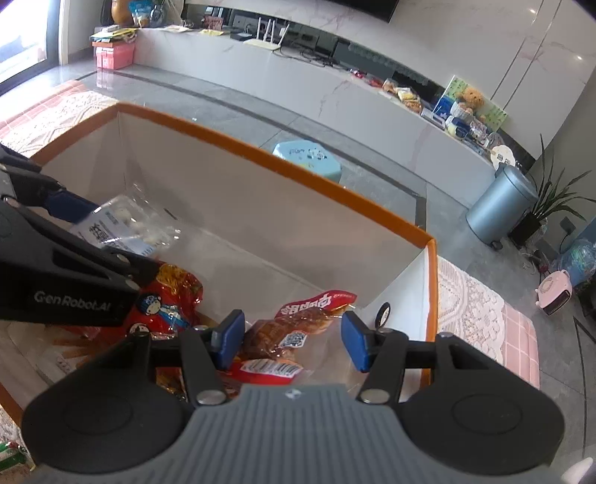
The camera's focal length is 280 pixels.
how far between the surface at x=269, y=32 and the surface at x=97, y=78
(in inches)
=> 47.3 inches.
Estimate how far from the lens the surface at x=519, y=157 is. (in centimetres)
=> 124.3 centimetres.
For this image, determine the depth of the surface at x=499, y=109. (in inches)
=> 43.7 inches.
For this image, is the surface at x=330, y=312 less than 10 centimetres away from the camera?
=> Nope.
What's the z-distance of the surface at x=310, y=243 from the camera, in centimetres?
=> 23.1 centimetres.
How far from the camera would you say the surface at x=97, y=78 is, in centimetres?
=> 124.6 centimetres.
